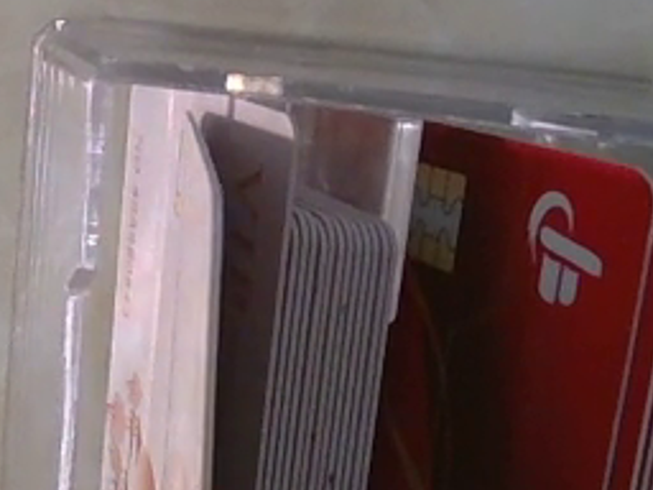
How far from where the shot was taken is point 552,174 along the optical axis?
0.099 meters

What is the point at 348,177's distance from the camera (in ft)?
0.341

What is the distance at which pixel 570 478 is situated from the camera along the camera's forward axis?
3.92 inches

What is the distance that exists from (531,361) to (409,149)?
24 mm

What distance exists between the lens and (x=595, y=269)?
9.6cm

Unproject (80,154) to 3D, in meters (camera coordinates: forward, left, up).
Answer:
(0.151, 0.038, 0.014)

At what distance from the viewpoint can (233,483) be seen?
0.103 m

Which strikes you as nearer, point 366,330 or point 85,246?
point 366,330

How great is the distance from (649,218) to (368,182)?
0.027 meters

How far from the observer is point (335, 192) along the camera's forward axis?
104 millimetres

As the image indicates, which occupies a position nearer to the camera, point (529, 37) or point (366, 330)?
point (366, 330)

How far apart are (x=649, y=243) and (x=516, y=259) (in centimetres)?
1.5

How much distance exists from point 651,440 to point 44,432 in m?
0.100

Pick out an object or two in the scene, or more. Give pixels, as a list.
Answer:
- pale card [167,320]

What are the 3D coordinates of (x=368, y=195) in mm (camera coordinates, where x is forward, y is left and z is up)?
(104, -4, 5)

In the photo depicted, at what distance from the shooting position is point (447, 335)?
112 millimetres

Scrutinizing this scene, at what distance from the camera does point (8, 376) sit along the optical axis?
0.160 meters
